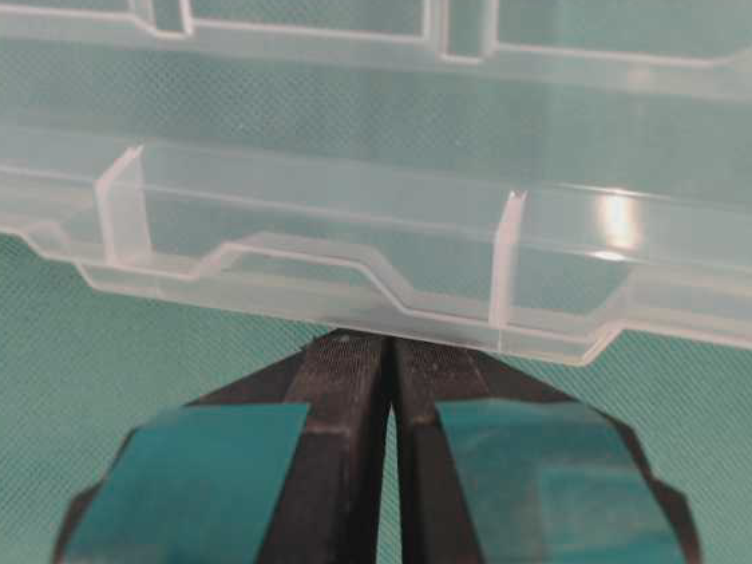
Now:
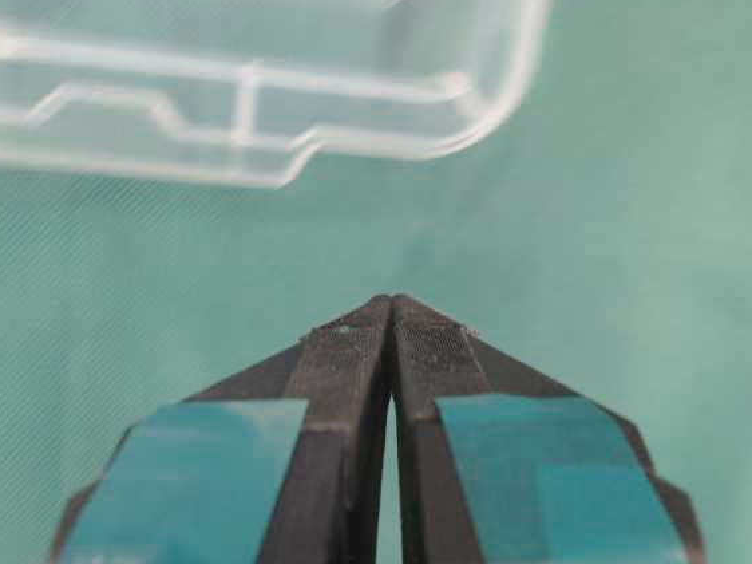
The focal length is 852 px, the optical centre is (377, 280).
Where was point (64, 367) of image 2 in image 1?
hidden
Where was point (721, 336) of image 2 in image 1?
out of view
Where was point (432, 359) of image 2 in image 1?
on the gripper
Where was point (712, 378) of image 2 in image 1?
out of view
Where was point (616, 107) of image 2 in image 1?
out of view
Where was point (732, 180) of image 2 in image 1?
out of view
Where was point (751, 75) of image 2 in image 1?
out of view
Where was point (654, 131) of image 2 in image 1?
out of view
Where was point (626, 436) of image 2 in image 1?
on the gripper
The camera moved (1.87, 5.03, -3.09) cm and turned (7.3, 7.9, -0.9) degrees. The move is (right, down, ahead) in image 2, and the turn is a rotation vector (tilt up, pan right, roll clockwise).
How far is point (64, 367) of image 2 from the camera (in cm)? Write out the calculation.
Same point in image 1: hidden, so can't triangulate
Depth ~ 22.7 cm
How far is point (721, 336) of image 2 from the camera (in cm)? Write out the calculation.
Same point in image 1: out of view, so can't triangulate
Depth ~ 26.4 cm
